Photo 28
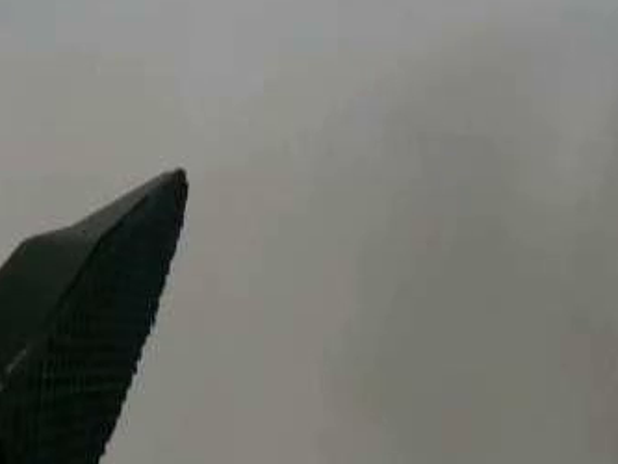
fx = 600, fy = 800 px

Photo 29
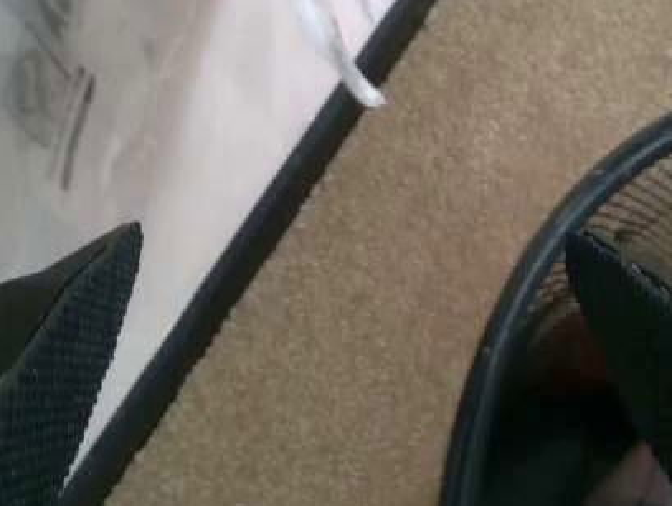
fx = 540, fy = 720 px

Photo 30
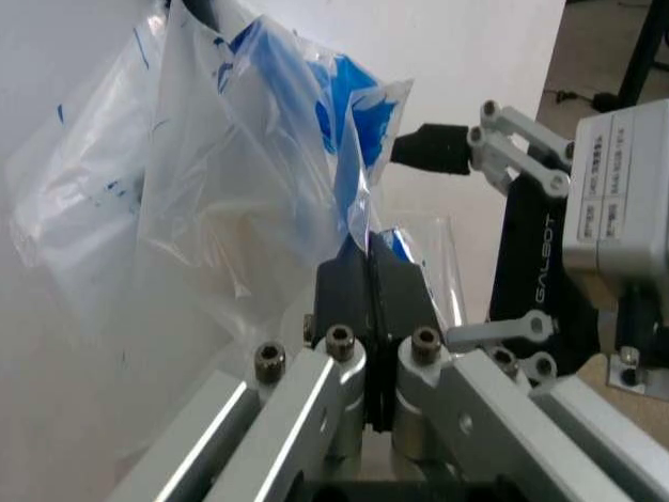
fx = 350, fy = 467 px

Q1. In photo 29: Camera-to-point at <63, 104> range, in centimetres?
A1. 19.7

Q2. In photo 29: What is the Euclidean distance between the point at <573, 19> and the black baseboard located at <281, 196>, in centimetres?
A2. 29.0

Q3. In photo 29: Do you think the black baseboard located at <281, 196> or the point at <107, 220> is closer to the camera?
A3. point at <107, 220>

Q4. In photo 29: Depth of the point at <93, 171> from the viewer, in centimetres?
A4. 21.9

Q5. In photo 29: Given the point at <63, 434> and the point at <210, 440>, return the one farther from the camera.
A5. point at <210, 440>

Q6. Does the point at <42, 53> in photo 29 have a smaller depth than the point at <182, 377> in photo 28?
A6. yes

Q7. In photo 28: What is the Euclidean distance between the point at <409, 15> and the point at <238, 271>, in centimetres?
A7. 25.0

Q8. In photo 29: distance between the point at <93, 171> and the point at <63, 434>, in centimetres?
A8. 14.8

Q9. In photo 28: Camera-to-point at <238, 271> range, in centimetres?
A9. 60.6

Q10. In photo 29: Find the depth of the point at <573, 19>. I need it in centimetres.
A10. 48.7

